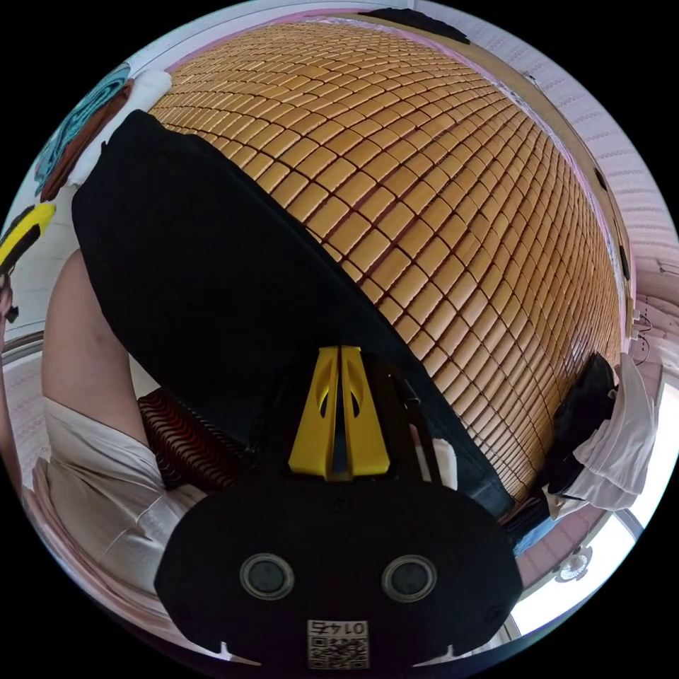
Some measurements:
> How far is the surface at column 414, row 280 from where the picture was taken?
18 cm
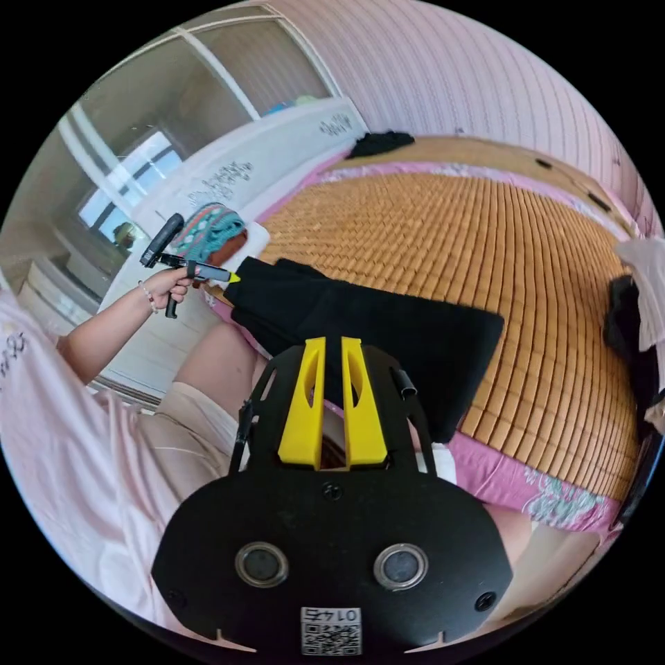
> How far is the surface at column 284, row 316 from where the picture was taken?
40 cm
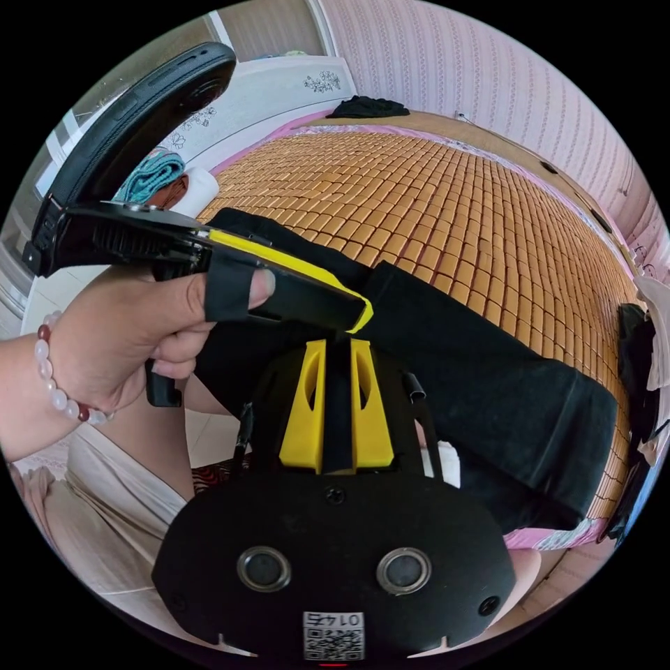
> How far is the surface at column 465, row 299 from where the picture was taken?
21 cm
